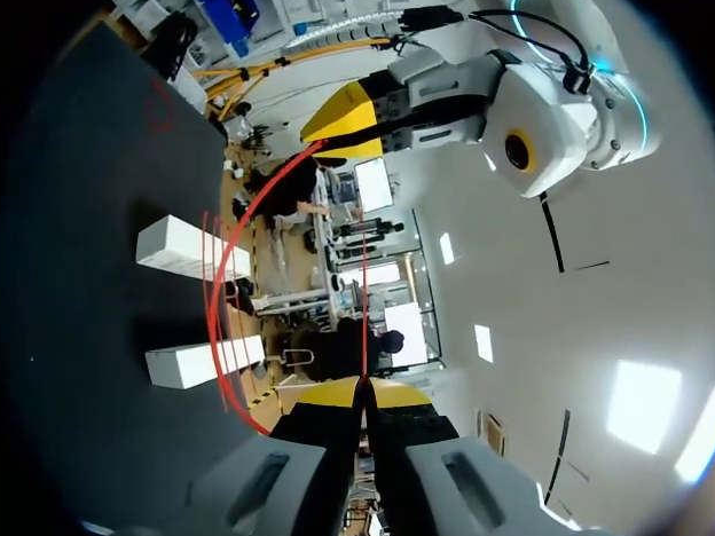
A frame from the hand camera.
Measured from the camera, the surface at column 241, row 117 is 1.64 m away.
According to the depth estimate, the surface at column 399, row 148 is 0.15 m from the camera.
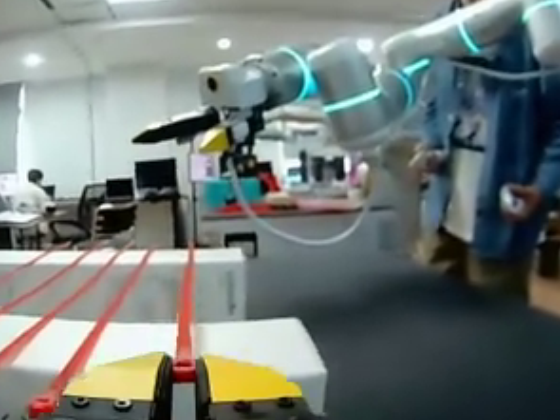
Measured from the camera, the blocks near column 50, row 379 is 0.13 m away.
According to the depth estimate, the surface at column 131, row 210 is 2.28 m from the camera.
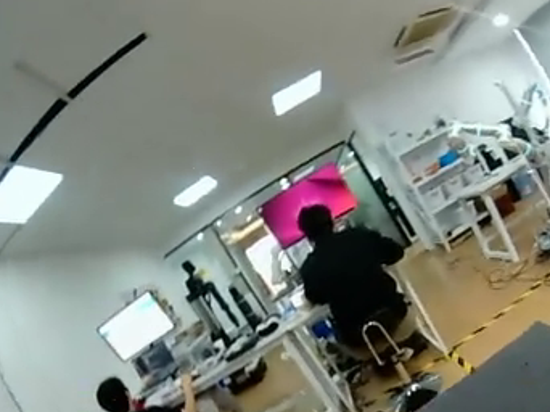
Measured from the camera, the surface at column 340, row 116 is 5.29 m away.
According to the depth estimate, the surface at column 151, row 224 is 5.07 m from the camera.
